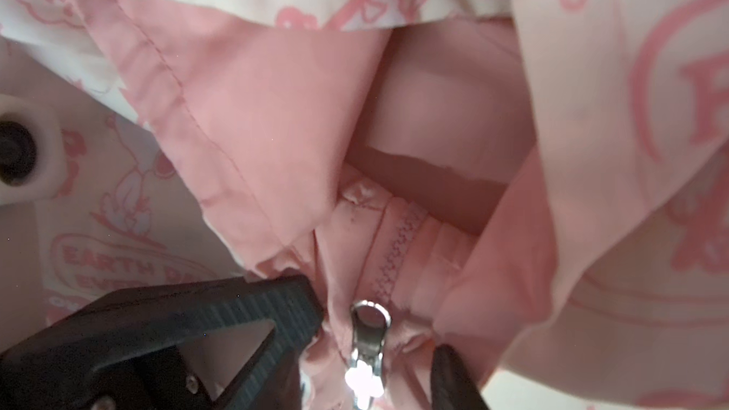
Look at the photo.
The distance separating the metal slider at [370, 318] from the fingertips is 1.4 cm.
